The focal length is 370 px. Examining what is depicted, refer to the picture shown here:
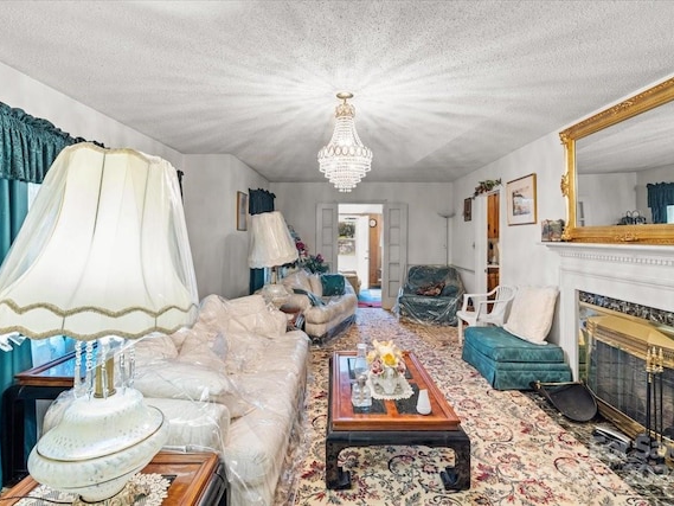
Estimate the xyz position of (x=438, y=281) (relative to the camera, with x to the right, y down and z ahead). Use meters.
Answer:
(1.74, 0.49, 6.41)

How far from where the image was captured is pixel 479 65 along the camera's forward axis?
2.16 metres

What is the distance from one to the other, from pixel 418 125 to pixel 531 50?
1362mm

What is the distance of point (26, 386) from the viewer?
205cm

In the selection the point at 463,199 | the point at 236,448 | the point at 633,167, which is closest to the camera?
the point at 236,448

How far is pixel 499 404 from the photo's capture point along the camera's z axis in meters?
3.10

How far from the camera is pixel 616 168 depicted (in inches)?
112

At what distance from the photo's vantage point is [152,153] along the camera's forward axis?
372cm

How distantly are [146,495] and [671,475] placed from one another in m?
2.76

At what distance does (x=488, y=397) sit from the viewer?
10.6 ft

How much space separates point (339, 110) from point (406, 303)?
4008mm

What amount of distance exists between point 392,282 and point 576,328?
13.1 ft

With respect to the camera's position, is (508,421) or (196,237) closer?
(508,421)

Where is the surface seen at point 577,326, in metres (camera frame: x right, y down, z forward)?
(2.12, 0.65, 3.31)

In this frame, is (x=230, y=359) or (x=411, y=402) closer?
(x=411, y=402)

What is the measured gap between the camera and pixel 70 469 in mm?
893

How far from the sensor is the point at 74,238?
0.85 meters

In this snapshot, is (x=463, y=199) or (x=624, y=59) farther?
(x=463, y=199)

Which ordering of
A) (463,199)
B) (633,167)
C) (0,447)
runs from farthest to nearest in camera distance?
(463,199) → (633,167) → (0,447)

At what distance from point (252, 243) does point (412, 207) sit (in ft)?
12.9

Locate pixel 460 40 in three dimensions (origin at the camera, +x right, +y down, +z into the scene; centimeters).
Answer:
(62, -107, 189)

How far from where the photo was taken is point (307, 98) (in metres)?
2.70

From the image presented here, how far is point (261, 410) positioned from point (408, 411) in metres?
0.84
